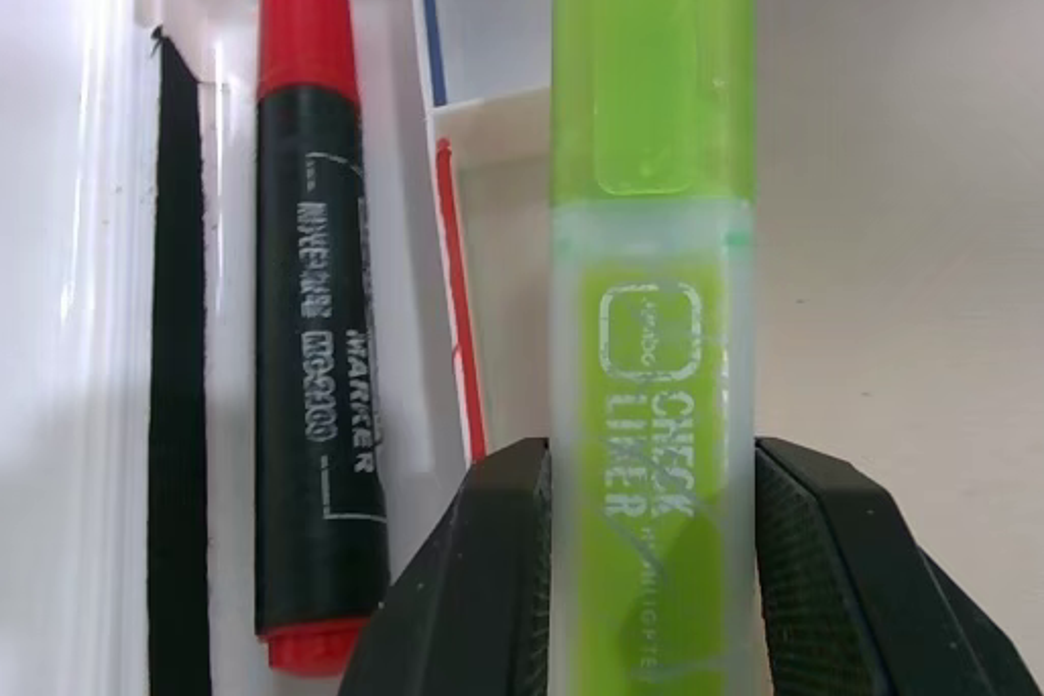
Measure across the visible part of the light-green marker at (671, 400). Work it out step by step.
True size ≈ 2.3 cm
Opposite edges: (552, 399), (752, 401)
Apparent size = √((752 − 552)² + (401 − 399)²) = 200 px
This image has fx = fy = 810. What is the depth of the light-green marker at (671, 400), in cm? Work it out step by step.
Distance = focal length × true size ÷ apparent size = 810 × 2.3 ÷ 200 = 9.3 cm
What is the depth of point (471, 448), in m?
0.108
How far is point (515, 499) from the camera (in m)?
0.079
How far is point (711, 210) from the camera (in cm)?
9.5
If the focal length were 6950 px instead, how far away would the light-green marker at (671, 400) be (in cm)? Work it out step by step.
Distance = focal length × true size ÷ apparent size = 6950 × 2.3 ÷ 200 = 79.9 cm
